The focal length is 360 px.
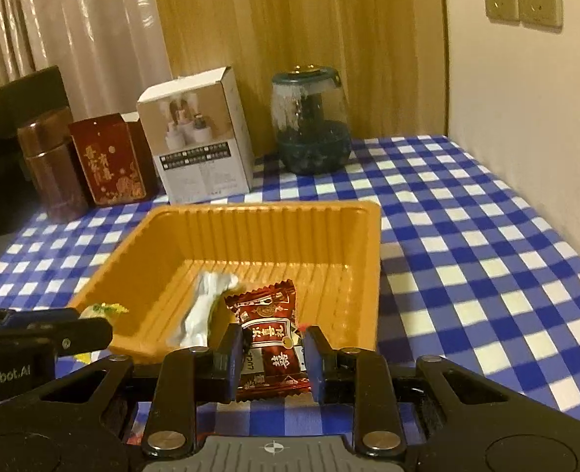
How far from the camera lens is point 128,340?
256 mm

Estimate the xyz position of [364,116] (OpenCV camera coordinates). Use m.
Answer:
(0.142, -0.224, 0.657)

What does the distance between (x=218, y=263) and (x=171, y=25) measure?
423 mm

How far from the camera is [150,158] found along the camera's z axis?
0.609m

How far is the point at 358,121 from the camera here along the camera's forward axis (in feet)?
2.165

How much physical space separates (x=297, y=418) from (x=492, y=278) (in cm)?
24.6

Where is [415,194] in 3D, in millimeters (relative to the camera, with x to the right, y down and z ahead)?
(179, -59, 503)

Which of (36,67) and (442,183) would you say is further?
(36,67)

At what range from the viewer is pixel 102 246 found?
50.0 cm

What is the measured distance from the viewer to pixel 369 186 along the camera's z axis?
0.536 m

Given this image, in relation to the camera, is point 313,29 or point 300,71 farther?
point 313,29

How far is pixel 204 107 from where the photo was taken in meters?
0.486

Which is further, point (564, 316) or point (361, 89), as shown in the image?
point (361, 89)

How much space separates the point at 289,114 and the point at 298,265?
24.4 centimetres

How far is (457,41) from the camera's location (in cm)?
54.5

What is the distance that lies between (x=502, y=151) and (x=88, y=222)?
69.3 centimetres

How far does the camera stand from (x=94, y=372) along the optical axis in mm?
77

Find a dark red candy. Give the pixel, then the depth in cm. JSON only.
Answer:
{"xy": [272, 339], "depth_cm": 14.0}
